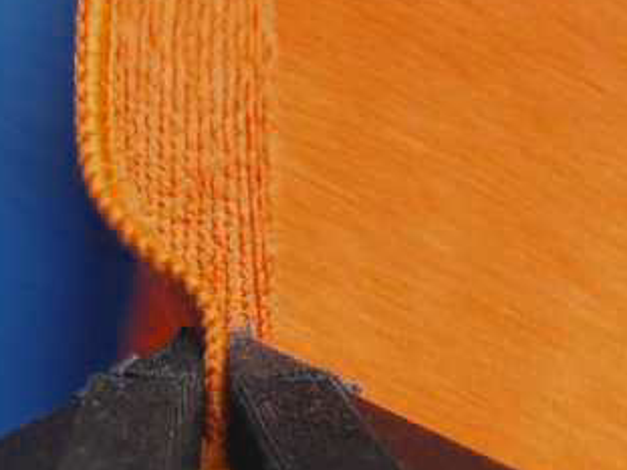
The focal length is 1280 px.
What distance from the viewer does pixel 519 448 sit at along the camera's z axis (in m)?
0.22

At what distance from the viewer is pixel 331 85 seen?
0.751 feet

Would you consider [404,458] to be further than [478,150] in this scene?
No

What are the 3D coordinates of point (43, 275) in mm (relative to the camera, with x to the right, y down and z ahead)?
(-45, 7, 214)

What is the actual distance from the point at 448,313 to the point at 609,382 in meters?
0.03

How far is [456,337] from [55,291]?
2.69 inches

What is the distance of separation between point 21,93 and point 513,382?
9.8cm

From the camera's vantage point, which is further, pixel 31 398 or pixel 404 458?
pixel 31 398

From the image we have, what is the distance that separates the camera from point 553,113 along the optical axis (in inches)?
9.22

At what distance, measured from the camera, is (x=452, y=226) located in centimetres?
22.6

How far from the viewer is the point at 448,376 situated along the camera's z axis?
219 millimetres

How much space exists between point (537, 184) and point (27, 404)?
0.315 ft

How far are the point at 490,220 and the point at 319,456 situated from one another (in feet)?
0.43

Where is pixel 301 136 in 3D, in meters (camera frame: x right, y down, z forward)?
(-0.002, -0.017, 0.226)

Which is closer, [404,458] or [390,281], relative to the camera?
[404,458]

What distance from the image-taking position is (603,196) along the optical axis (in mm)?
232

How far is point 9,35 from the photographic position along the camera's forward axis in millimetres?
225

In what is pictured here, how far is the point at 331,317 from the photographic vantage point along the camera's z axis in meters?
0.22

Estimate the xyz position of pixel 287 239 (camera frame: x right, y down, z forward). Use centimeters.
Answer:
(-0.4, 0.1, 22.1)

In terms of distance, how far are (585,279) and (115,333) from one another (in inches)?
3.20

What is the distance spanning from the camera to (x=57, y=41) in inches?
8.89
